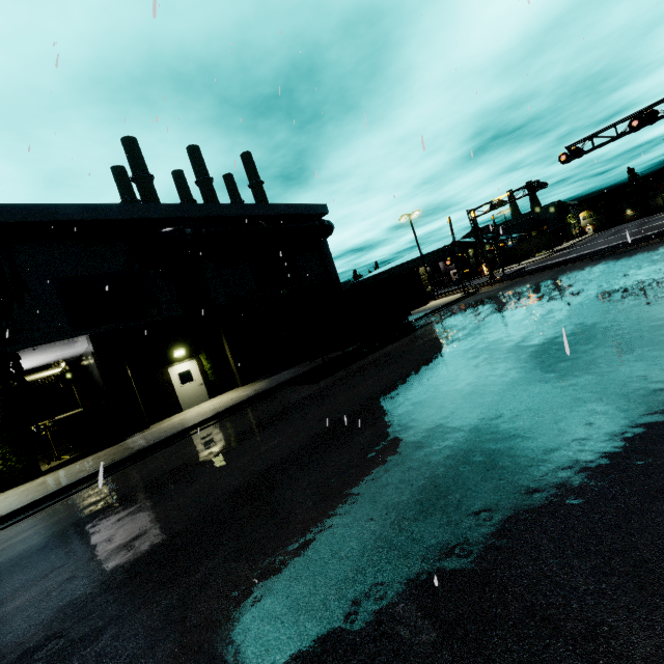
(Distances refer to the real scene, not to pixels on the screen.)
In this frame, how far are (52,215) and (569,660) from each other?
63.7 ft

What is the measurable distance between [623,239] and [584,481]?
4920 centimetres

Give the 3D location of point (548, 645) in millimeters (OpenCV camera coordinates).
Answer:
(1528, 2217, 2346)

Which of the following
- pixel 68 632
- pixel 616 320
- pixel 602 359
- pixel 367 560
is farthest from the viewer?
pixel 616 320

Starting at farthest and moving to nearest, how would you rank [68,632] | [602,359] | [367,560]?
[602,359] > [68,632] > [367,560]

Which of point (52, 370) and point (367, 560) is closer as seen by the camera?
point (367, 560)

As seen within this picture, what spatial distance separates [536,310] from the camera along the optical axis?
559 inches

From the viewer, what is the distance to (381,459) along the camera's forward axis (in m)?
5.83

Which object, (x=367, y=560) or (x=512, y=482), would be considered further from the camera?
(x=512, y=482)

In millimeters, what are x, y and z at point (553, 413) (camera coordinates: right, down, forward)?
(3625, 1333, 5434)

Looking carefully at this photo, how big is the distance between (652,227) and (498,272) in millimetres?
20366

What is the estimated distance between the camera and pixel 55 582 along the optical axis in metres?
5.36

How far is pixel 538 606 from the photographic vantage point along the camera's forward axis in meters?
2.62

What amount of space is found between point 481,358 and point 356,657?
8.56 meters

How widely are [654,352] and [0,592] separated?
41.2ft

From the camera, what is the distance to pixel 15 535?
8102 mm

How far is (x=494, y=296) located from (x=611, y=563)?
80.9 feet

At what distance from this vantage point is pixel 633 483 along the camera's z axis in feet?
11.5

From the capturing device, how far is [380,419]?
303 inches

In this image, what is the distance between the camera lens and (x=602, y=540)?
9.82 ft

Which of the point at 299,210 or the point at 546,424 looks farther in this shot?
the point at 299,210

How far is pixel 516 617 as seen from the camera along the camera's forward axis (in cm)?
259

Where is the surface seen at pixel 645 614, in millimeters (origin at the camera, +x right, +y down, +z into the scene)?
(2208, 1989, 2336)
